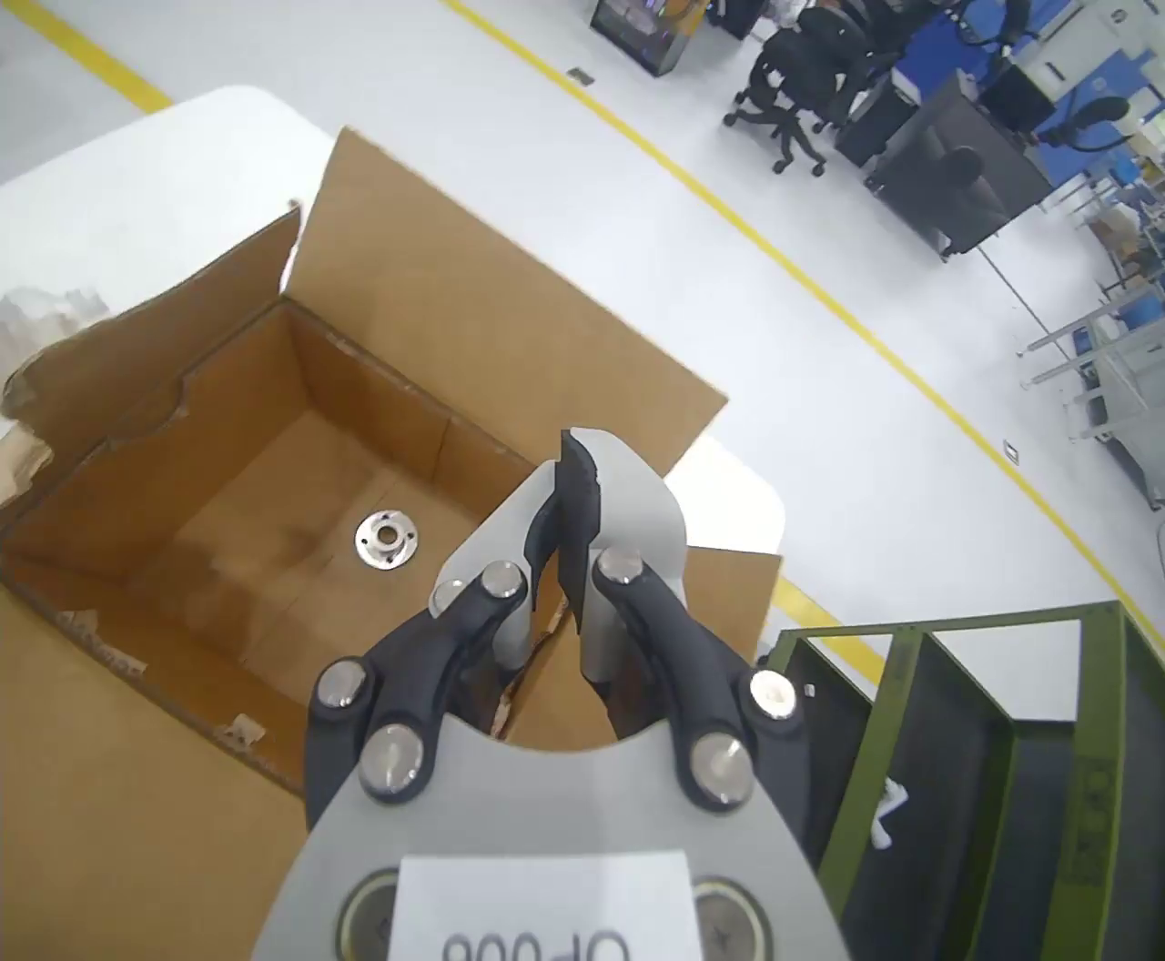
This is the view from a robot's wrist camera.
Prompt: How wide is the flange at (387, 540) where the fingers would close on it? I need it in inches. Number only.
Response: 2.2

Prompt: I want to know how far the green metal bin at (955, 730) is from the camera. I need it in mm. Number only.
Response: 797

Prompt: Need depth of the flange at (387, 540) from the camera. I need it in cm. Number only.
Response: 41.9

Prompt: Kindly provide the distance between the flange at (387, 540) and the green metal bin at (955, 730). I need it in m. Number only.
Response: 1.116

